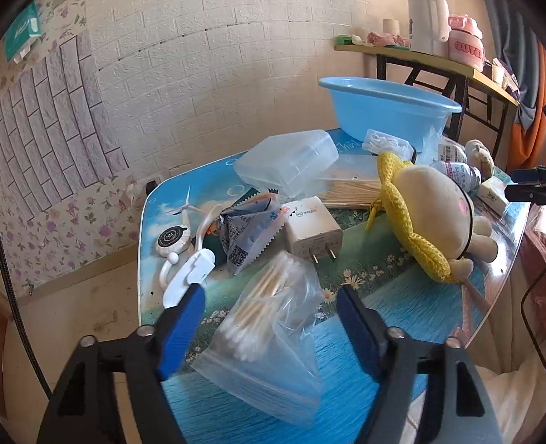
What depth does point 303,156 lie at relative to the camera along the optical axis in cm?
16.2

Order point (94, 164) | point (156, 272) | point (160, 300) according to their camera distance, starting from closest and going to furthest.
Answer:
point (160, 300) < point (156, 272) < point (94, 164)

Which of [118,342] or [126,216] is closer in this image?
[118,342]

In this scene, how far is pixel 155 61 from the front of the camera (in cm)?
48.8

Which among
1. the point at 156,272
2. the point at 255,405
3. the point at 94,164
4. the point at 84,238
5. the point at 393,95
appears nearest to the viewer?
the point at 255,405

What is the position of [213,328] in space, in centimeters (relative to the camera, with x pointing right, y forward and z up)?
(-3.9, 13.0, -7.1)

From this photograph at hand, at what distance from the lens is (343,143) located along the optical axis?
0.32m

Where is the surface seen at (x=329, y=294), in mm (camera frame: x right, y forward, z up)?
(38, 139, -49)

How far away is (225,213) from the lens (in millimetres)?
166

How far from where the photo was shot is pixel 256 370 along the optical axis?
0.336 feet

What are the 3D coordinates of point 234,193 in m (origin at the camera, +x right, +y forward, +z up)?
(-0.044, 0.246, 0.033)

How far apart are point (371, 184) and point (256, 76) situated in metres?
0.68

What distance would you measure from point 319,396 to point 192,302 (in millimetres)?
86

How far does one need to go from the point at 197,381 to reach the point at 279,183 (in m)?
0.15

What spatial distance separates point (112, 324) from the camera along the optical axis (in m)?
0.67

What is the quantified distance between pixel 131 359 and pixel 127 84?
2.599ft

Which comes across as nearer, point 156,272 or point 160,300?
point 160,300

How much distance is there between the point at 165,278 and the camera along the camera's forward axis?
162mm

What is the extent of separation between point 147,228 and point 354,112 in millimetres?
312

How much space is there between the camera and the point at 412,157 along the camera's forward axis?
0.21m

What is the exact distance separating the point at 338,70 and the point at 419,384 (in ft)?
3.26

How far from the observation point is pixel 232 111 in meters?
0.71

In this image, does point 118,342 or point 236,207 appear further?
point 236,207
